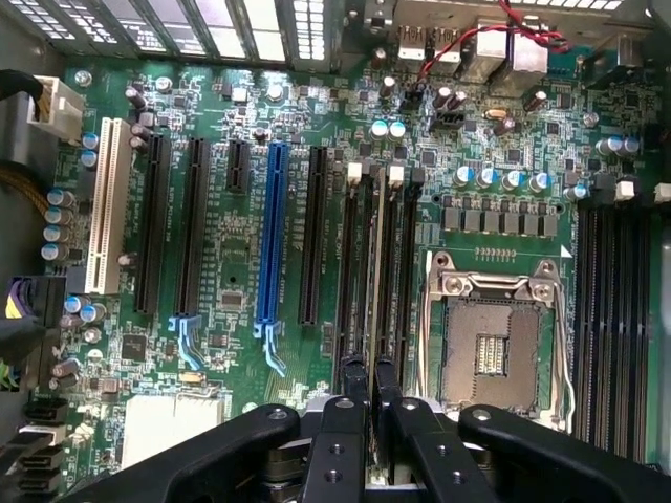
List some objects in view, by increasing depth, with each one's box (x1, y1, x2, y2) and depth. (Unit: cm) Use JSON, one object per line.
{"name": "white power connector", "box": [27, 75, 85, 145], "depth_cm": 19.7}
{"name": "white power connector", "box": [654, 183, 671, 204], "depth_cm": 20.1}
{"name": "green computer motherboard", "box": [57, 54, 661, 486], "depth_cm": 21.6}

